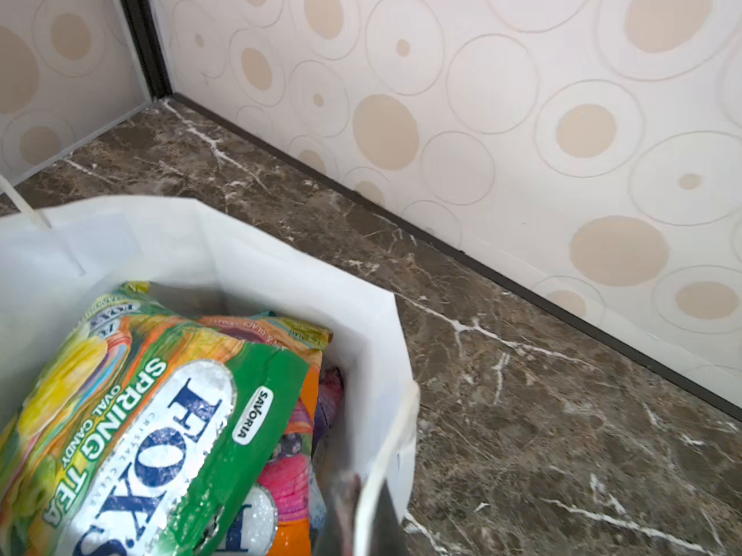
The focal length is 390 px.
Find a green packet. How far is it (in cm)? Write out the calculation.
Location: (133, 448)
Endpoints: (25, 399), (229, 525)
Size in the image = √((229 - 25)² + (525 - 399)²) = 240 px
True size ≈ 10.2 cm
Depth = focal length · true size / size in the image = 390 · 10.2 / 240 = 16.6 cm
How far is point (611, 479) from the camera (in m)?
0.428
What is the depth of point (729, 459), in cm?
45.9
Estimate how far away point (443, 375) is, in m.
0.466
